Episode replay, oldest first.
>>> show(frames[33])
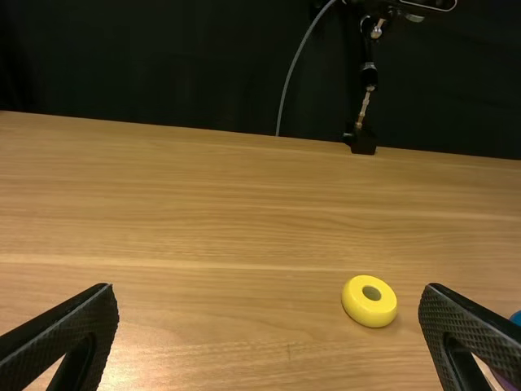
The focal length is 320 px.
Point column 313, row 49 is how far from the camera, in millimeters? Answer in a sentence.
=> That's 601 mm.
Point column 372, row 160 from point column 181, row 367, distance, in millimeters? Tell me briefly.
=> Around 479 mm, point to point.
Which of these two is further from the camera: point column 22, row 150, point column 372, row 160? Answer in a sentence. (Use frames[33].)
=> I'd go with point column 372, row 160.
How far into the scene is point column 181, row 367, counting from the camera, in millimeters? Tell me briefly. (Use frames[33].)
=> Somewhere near 222 mm.
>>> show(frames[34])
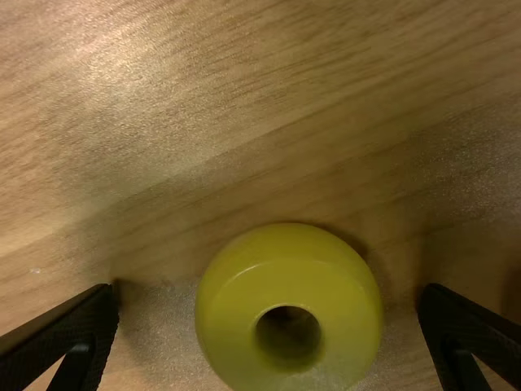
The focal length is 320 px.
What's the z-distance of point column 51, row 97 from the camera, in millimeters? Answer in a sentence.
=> Point column 51, row 97 sits about 82 mm away.
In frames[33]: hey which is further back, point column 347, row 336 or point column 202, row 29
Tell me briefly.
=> Looks like point column 202, row 29.
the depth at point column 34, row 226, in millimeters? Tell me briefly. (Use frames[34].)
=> Around 91 mm.
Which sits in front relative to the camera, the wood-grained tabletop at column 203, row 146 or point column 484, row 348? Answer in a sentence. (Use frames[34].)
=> It looks like point column 484, row 348 is nearer.
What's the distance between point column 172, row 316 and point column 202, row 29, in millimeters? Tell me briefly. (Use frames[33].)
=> Estimated: 501 mm.
